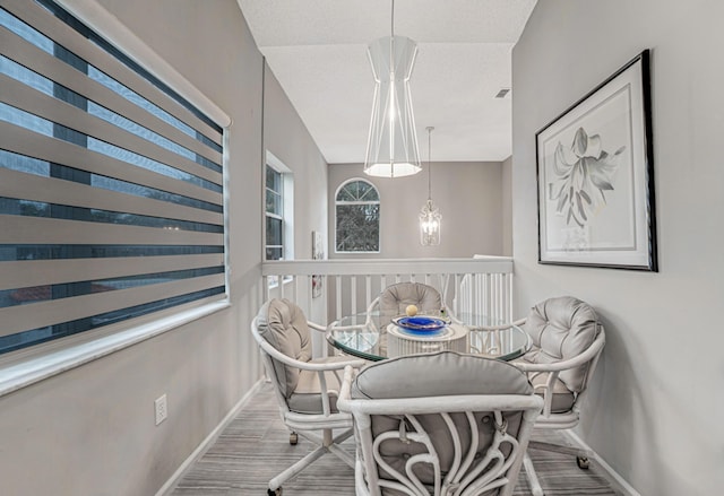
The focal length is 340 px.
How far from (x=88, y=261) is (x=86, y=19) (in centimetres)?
85

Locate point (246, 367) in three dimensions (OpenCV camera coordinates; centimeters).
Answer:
(-89, 92, 265)

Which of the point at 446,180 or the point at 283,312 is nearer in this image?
the point at 283,312

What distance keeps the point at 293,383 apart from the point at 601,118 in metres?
2.01

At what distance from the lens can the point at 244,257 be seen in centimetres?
264

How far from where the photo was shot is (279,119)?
3.62 metres

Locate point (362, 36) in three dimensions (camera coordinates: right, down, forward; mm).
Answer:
(5, -1698, 2766)

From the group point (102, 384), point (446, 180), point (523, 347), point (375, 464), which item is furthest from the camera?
point (446, 180)

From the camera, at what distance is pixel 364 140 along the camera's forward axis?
539cm

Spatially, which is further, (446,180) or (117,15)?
(446,180)

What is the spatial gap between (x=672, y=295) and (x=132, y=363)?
7.18 ft

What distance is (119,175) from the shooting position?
1.38 m

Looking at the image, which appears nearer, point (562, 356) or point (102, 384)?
point (102, 384)

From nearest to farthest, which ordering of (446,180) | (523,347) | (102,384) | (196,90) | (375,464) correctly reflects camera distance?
(375,464)
(102,384)
(523,347)
(196,90)
(446,180)

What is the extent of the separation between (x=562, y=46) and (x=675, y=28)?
0.91m

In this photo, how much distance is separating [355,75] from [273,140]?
1.05 meters

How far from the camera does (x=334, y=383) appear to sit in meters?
1.74

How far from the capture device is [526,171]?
269cm

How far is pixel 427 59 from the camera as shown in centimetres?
318

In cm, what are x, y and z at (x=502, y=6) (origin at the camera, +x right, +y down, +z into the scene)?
(101, -173, 247)

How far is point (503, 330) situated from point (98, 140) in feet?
6.97

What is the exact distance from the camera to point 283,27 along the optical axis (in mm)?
2699

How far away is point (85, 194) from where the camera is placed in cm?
123
